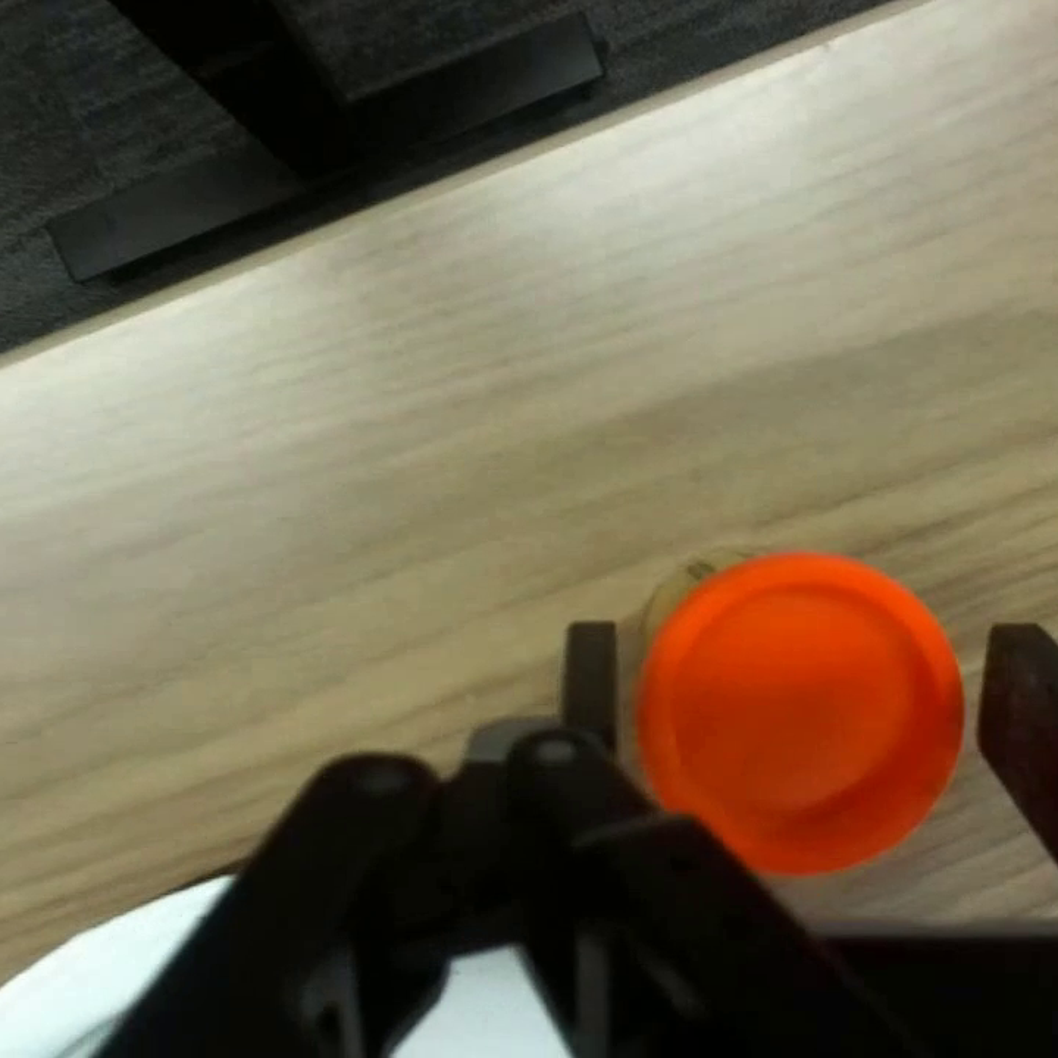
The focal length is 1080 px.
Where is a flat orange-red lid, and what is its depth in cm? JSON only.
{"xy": [798, 722], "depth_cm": 16.9}
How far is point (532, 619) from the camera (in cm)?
21.6
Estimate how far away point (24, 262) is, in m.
1.201
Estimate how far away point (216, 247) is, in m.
1.200
